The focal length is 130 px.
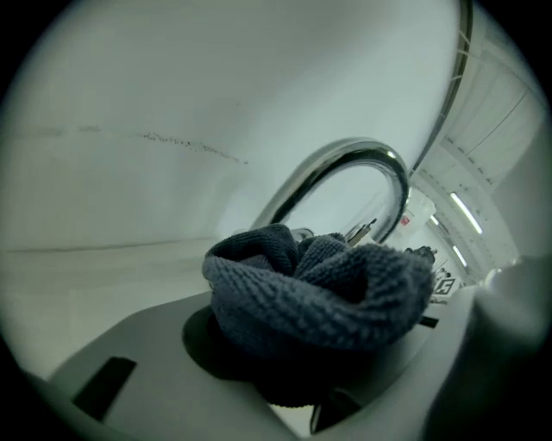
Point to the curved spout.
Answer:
(368, 161)

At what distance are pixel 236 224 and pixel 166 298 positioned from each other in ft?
0.485

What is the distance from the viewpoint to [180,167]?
0.327 ft

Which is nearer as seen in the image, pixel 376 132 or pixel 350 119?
pixel 350 119

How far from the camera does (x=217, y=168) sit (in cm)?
12.3

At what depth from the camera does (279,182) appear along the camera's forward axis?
0.189 metres

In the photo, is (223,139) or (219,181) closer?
(223,139)

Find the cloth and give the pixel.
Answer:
(319, 288)

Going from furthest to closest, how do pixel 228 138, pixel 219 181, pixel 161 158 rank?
pixel 219 181
pixel 228 138
pixel 161 158

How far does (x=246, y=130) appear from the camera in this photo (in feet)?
0.360

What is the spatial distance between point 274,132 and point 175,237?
0.594 ft

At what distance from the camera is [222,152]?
0.370ft

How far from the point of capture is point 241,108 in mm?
92

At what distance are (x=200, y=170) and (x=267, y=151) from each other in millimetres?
77

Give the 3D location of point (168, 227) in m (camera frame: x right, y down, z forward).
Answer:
(-0.132, 0.009, 0.133)

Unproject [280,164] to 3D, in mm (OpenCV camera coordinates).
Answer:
(6, -75, 165)

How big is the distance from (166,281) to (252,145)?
0.676 feet

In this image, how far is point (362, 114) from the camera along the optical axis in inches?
6.60

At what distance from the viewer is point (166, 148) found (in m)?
0.080
